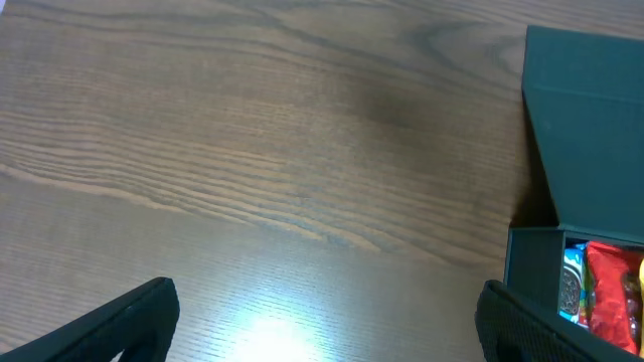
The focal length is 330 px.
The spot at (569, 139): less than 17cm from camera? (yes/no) no
